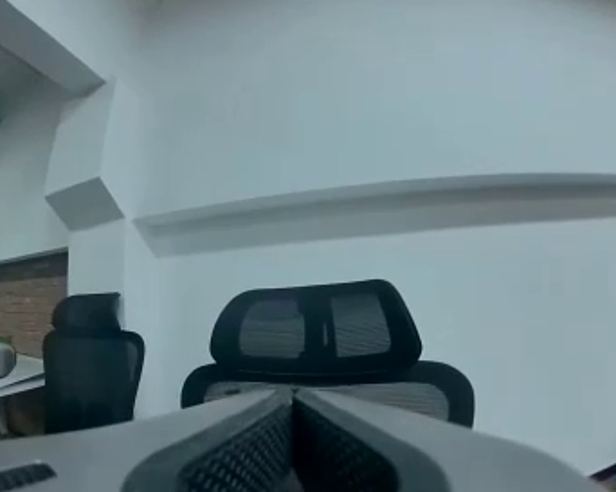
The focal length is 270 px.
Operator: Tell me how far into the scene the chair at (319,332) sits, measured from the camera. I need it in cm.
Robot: 46.2cm
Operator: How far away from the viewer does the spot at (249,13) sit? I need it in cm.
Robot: 109.9cm
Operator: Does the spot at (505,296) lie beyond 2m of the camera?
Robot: No
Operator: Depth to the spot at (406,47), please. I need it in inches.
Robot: 37.3in
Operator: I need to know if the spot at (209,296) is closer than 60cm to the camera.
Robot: No
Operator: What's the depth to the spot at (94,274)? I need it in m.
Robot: 0.967m
